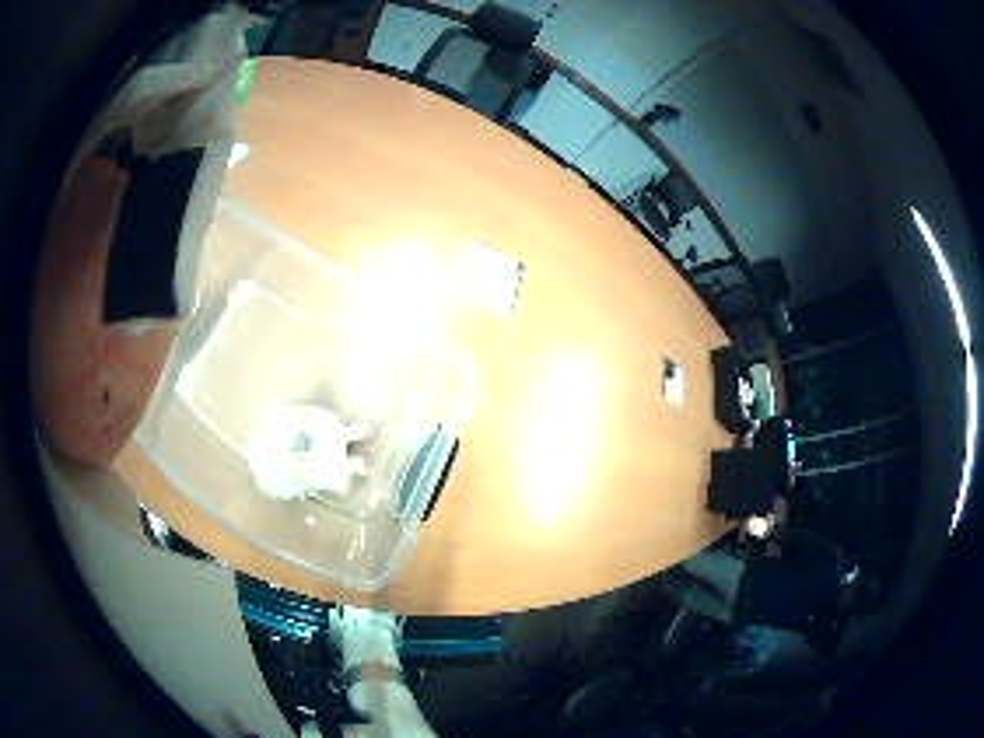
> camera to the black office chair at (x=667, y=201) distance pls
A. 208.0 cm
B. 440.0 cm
A
